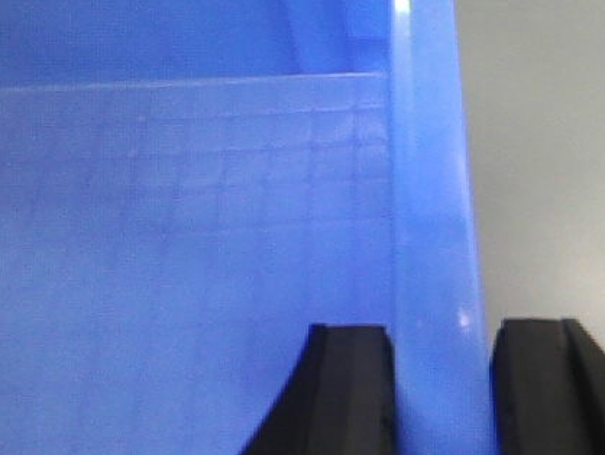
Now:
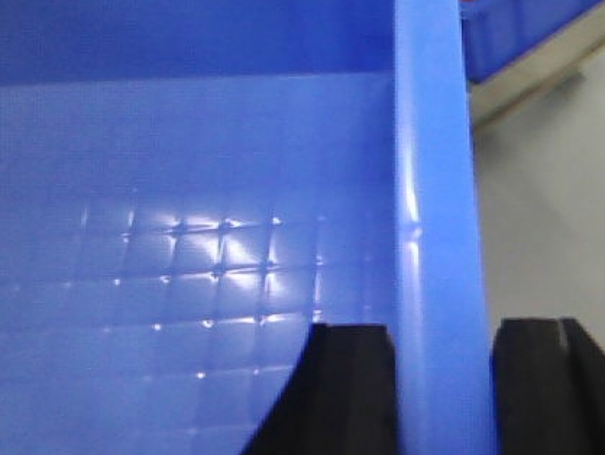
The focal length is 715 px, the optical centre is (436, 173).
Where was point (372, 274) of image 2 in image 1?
[366, 274]
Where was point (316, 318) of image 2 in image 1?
[314, 319]
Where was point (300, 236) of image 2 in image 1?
[292, 236]
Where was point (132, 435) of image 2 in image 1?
[120, 439]
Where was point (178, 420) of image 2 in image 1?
[167, 424]
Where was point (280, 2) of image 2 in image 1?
out of view
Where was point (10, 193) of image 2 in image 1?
out of view
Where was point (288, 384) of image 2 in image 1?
on the gripper
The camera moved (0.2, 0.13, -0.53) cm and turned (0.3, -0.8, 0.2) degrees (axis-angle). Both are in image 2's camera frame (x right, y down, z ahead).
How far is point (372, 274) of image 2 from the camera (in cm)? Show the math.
In image 1: (366, 274)
Lens distortion: small
Corrected for the turn = (366, 274) rotated by (-0.3, 0.8, -0.2) degrees = (376, 278)
Disparity in x = 376 - 372 = 4 px, too small to triangulate
Estimated depth ≈ 32.1 cm
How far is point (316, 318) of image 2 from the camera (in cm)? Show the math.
In image 1: (314, 319)
Lens distortion: small
Corrected for the turn = (314, 319) rotated by (-0.3, 0.8, -0.2) degrees = (325, 323)
Disparity in x = 325 - 316 = 9 px, too small to triangulate
Estimated depth ≈ 29.1 cm
